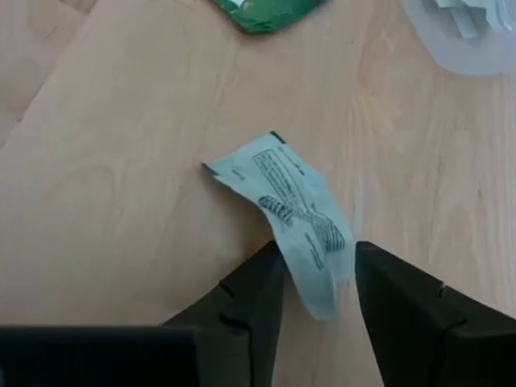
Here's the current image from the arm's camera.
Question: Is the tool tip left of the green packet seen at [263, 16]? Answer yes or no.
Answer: No

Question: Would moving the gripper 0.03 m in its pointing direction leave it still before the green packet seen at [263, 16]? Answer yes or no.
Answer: Yes

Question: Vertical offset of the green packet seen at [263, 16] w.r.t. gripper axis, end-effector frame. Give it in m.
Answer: Up 0.073 m

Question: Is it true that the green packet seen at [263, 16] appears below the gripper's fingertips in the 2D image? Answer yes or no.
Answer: No

